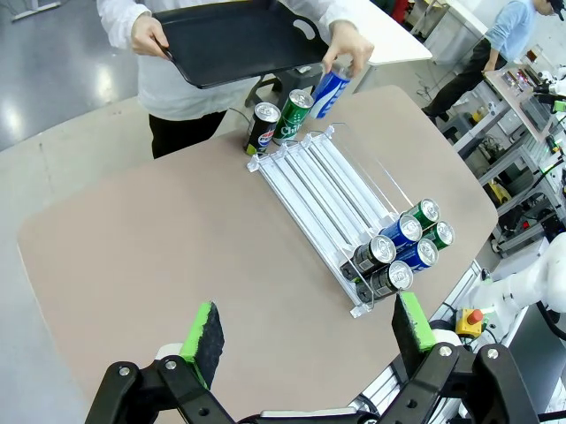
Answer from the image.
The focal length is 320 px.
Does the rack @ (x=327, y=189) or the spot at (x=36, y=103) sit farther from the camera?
the spot at (x=36, y=103)

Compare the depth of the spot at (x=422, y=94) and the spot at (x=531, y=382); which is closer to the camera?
the spot at (x=531, y=382)

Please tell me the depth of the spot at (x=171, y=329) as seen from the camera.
48.4 centimetres

